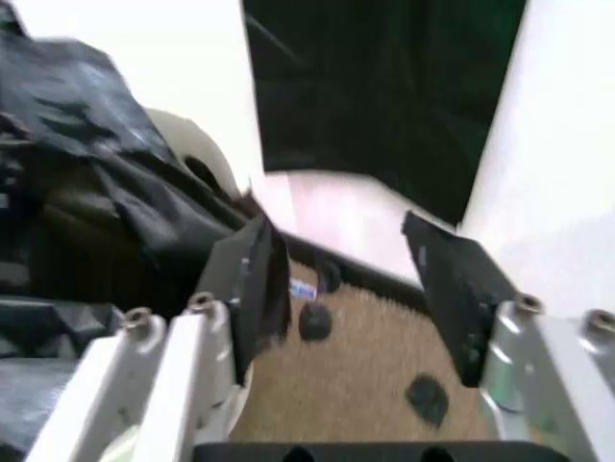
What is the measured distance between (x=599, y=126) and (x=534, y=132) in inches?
2.11

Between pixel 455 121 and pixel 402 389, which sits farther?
pixel 402 389

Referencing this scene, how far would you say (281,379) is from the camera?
0.543 m

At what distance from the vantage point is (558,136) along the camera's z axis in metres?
0.341

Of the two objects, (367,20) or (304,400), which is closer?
(367,20)

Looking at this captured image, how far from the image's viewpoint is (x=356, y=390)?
519mm

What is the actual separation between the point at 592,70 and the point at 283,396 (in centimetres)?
50.5

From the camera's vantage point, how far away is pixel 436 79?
0.342m

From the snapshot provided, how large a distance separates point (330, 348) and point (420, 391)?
0.520 feet

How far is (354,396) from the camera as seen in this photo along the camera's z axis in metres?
0.515

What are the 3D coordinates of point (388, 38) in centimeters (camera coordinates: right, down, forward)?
(9.4, -16.1, 34.6)

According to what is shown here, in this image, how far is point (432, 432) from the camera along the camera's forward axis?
462 mm

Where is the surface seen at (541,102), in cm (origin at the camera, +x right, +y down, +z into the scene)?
(25.7, -10.5, 33.4)

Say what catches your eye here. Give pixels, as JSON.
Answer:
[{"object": "bag", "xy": [87, 221]}]

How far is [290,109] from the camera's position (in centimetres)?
44.4

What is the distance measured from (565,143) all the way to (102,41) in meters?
0.749

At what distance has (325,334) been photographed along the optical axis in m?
0.582
